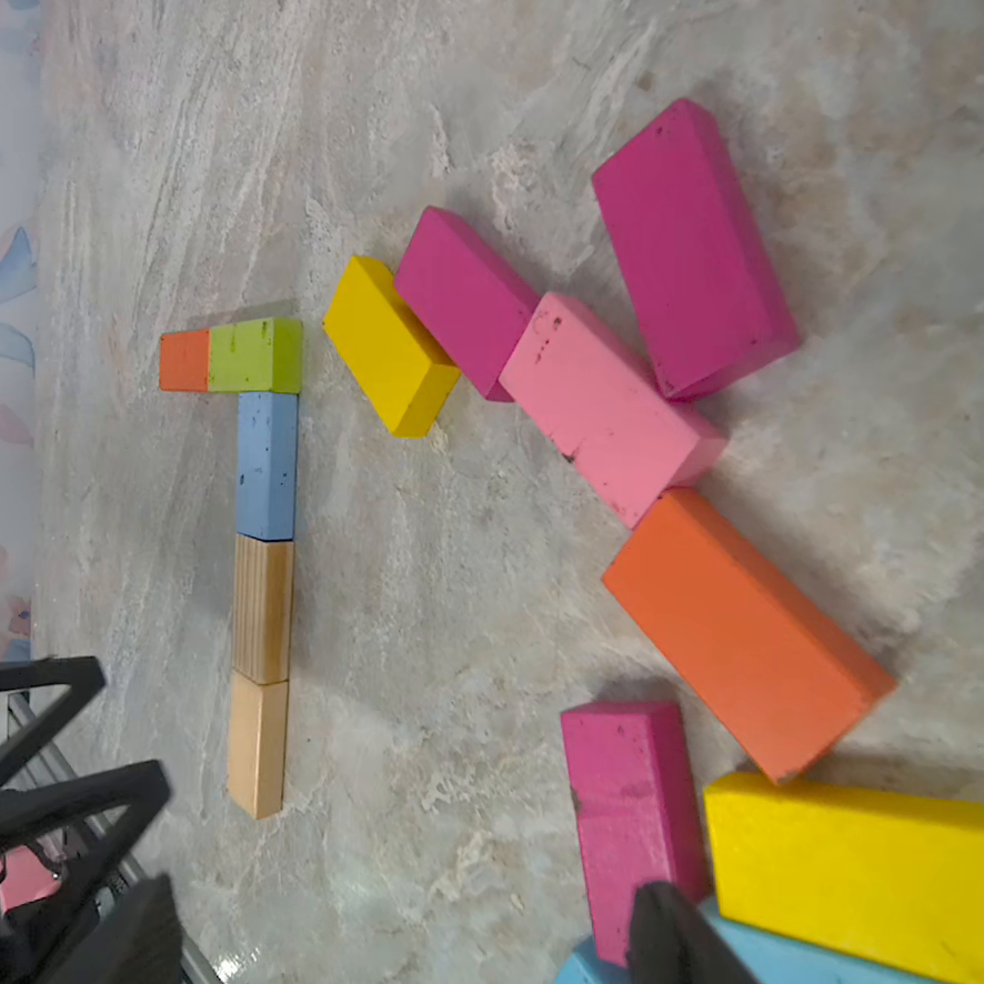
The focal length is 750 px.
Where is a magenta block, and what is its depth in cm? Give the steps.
Position in the image: (718, 328)
Opposite edges: (639, 133), (736, 379)
Apparent span = sqrt((736 - 639)^2 + (379 - 133)^2) = 264 px
True span ≈ 6.2 cm
Depth = focal length * true span / apparent span = 750 * 6.2 / 264 = 17.6 cm
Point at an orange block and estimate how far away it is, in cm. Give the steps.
Position in the image: (769, 661)
Opposite edges: (686, 679), (789, 581)
Apparent span = sqrt((789 - 686)^2 + (679 - 581)^2) = 142 px
True span ≈ 3.1 cm
Depth = focal length * true span / apparent span = 750 * 3.1 / 142 = 16.4 cm
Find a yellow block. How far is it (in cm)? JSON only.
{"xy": [895, 879], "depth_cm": 14.5}
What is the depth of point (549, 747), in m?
0.23
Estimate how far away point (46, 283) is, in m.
0.61
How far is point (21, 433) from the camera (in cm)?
71.4
